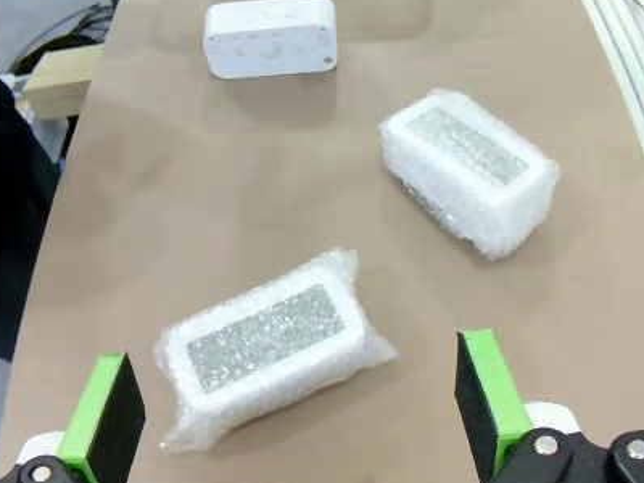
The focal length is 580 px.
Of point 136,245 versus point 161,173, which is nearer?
point 136,245

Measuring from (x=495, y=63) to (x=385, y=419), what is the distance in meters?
0.388

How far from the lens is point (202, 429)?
38.8 cm

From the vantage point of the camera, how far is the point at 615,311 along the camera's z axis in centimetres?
45.2

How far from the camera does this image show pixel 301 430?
0.430 metres

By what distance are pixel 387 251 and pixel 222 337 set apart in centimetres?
16.3

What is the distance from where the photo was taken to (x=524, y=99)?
1.859 feet

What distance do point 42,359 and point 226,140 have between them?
27.4 cm

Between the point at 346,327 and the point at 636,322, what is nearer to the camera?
the point at 346,327

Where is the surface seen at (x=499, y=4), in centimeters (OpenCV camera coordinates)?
(21.6, -27.9, 63.8)

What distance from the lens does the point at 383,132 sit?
0.498 m

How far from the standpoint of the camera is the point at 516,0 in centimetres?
63.9

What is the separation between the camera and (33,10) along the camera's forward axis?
2178 mm

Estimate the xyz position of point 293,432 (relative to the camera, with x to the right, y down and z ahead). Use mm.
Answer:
(-20, 146, 431)

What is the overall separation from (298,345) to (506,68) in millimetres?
380

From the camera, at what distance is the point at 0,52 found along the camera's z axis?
81.59 inches

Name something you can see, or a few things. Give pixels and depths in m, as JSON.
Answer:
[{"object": "unwrapped clock", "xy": [271, 39], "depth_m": 0.556}]

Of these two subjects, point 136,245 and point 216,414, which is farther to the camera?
point 136,245
